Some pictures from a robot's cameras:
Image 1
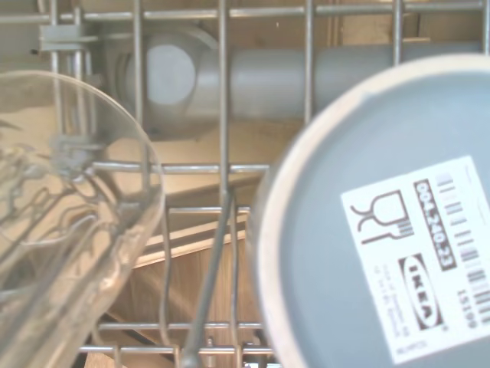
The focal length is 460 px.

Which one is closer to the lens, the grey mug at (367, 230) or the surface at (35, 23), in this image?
grey mug at (367, 230)
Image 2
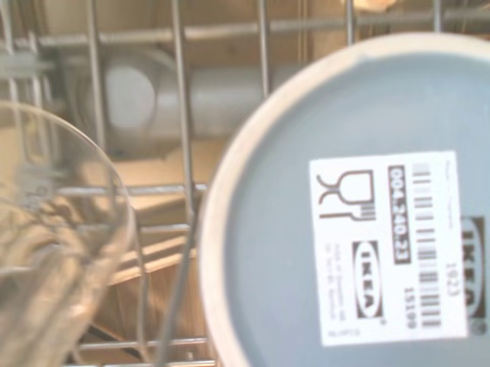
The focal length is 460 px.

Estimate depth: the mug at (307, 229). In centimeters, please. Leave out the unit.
9.5
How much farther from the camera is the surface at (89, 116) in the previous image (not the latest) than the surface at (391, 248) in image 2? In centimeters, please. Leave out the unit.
7.4
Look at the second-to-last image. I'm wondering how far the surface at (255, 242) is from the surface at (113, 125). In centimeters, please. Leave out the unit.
10.7
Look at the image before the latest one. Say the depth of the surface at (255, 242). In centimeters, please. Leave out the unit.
8.5
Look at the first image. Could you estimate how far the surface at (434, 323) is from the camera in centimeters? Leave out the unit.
8.6
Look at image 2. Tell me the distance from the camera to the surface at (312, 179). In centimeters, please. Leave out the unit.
9.5
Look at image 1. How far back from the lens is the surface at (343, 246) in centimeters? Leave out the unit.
8.7
